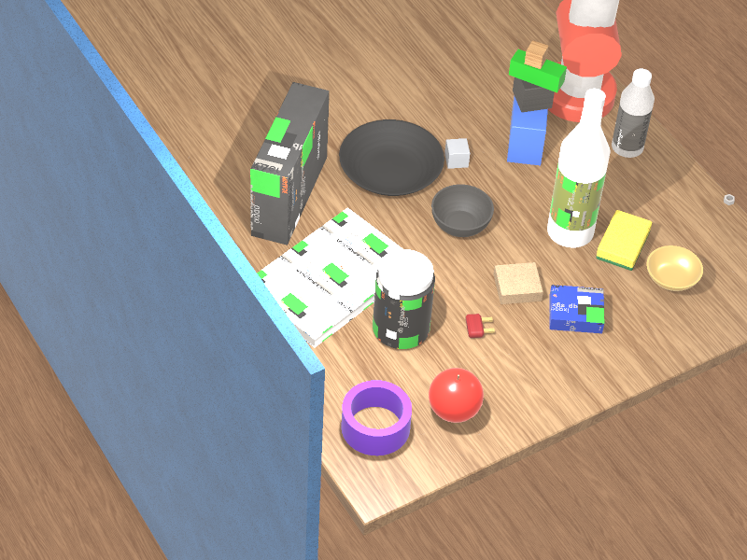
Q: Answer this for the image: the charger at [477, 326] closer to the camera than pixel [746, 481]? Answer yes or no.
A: Yes.
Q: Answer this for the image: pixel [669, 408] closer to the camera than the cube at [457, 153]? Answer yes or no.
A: No.
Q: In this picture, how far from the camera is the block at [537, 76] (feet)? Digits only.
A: 9.9
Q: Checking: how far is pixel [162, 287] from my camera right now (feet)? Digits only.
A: 8.9
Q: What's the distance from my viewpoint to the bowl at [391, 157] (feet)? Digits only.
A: 10.2
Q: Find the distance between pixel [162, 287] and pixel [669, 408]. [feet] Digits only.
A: 4.3
